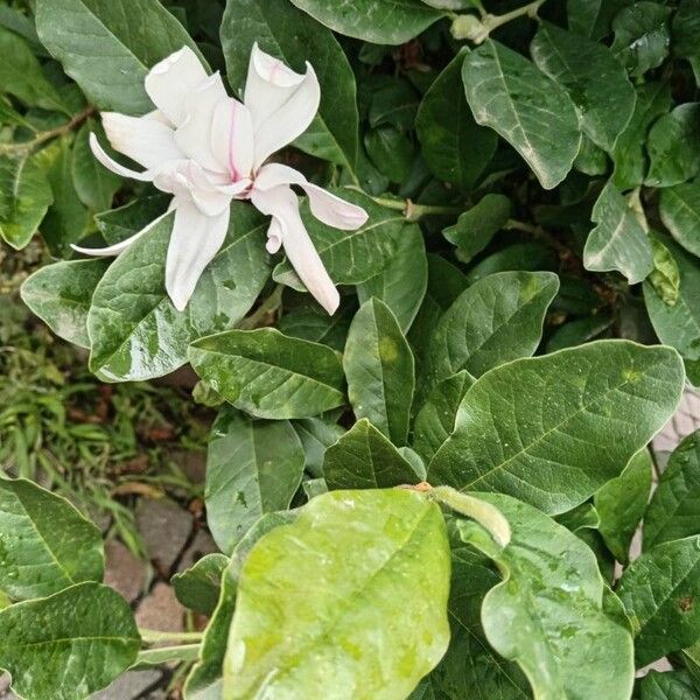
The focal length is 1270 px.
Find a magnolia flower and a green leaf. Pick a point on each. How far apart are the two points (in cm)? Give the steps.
Magnolia flower: pixel (225, 166), depth ≈ 45.5 cm
Green leaf: pixel (559, 422), depth ≈ 42.3 cm
Difference in the image plane ≈ 14.6 cm
Depth difference = 45.5 - 42.3 = 3.2 cm
Distance = √(difference in the image plane² + depth difference²) = √(14.6² + 3.2²) = 14.9 cm
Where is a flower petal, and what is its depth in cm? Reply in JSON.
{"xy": [298, 243], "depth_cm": 46.8}
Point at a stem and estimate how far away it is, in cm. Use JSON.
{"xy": [169, 636], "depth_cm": 48.9}
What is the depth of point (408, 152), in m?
0.559
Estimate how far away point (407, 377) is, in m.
0.483
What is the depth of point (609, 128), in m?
0.487
